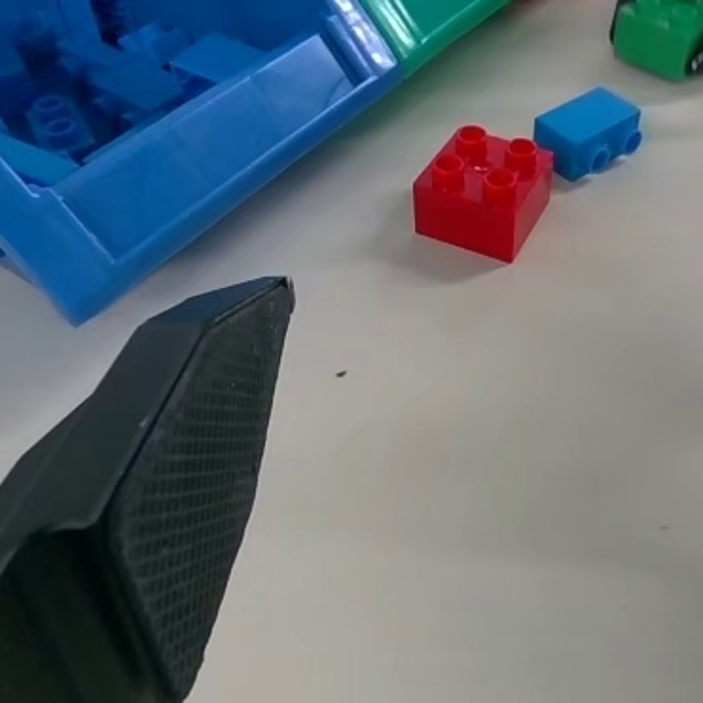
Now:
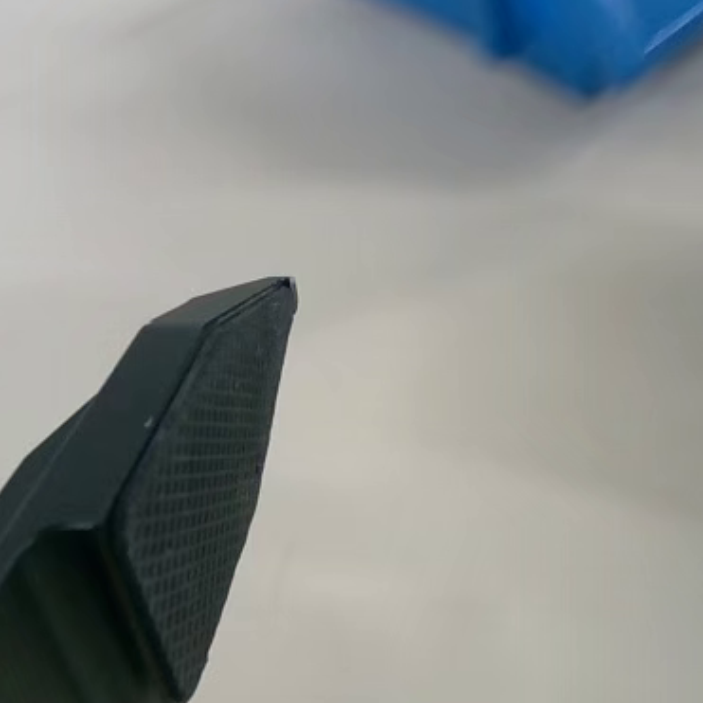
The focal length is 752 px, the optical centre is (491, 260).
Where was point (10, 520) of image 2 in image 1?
on the gripper
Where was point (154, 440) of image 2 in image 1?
on the gripper
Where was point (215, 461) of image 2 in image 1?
on the gripper
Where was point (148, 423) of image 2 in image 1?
on the gripper
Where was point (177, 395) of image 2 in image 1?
on the gripper
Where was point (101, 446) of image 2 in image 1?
on the gripper
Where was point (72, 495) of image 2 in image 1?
on the gripper
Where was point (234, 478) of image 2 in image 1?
on the gripper
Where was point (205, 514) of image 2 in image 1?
on the gripper
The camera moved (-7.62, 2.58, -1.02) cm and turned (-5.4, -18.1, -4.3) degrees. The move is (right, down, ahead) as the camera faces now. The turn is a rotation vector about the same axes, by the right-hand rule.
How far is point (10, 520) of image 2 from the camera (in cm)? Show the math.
In image 1: it moves with the camera, so can't triangulate
Depth ≈ 5.7 cm
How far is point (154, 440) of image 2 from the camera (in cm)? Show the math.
In image 1: it moves with the camera, so can't triangulate
Depth ≈ 6.2 cm
